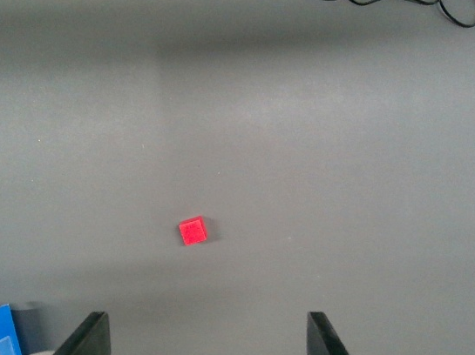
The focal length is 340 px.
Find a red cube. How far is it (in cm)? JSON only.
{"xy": [193, 228], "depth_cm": 56.6}
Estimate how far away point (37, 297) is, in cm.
60.4
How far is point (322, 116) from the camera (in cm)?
56.2
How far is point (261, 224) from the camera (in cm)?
58.6
